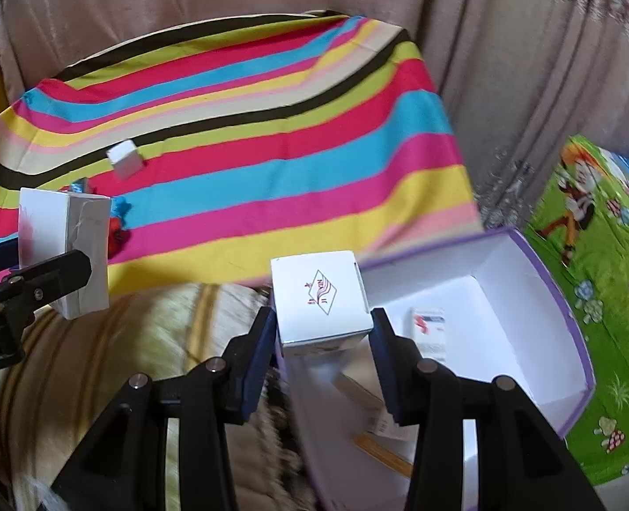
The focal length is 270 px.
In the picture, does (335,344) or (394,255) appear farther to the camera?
(394,255)

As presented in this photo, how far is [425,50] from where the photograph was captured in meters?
0.44

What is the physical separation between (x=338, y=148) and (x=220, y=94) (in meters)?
0.30

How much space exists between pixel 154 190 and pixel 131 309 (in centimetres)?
18.1

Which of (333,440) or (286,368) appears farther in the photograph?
(333,440)

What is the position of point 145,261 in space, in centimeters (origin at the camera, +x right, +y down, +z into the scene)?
(-16.3, 0.7, 22.5)

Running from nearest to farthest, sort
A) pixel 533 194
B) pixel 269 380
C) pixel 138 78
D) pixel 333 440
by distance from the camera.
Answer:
pixel 269 380, pixel 333 440, pixel 138 78, pixel 533 194

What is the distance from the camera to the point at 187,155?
0.32 m

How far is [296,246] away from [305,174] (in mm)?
98

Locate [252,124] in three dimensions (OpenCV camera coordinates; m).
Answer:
(-0.094, -0.192, 0.361)

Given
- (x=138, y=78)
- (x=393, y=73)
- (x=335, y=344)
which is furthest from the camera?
(x=138, y=78)

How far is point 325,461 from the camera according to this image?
8.75 inches

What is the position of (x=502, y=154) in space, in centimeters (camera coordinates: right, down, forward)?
(69.9, -36.9, 77.9)

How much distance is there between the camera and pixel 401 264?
0.25 metres

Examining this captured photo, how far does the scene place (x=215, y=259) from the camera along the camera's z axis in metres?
0.23

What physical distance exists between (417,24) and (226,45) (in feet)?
1.42

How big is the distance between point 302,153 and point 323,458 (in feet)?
1.16

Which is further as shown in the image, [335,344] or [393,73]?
[393,73]

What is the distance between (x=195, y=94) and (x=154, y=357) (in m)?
0.51

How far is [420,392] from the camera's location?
70 mm

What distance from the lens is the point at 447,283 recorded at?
34.9 centimetres

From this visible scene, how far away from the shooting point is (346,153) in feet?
1.01

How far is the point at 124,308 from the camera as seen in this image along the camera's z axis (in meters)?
0.15
